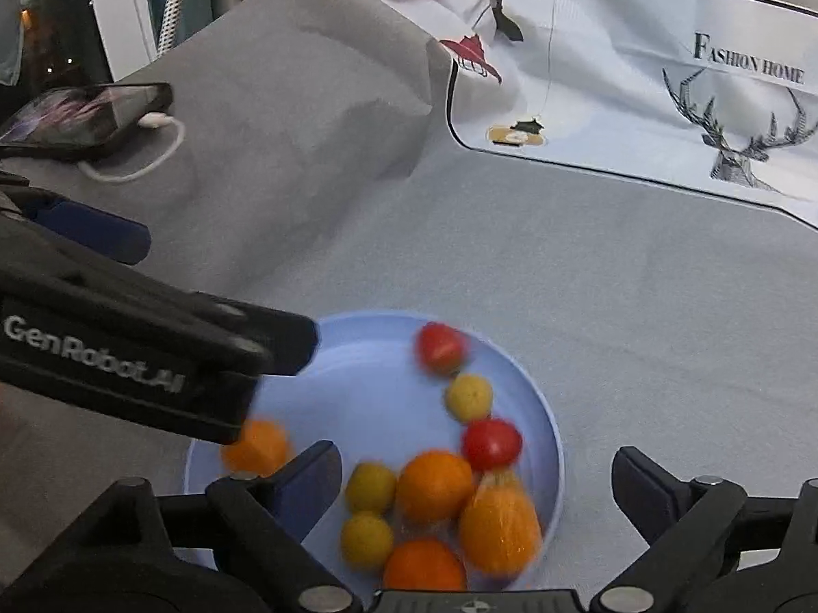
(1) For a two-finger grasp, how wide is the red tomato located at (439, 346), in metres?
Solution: 0.031 metres
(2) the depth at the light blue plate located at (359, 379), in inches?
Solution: 11.5 inches
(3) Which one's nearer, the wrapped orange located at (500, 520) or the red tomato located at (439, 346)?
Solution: the wrapped orange
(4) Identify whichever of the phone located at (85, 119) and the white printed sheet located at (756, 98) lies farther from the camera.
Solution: the white printed sheet
